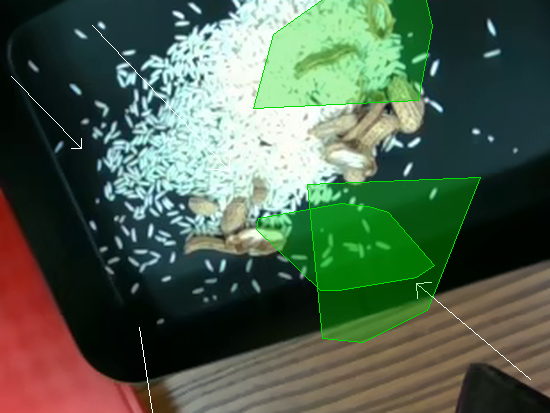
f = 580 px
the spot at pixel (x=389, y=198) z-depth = 27 centimetres
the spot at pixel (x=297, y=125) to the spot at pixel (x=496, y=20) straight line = 9 centimetres
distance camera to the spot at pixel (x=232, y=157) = 27 centimetres
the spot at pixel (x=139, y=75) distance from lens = 26 centimetres
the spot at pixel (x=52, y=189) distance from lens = 27 centimetres
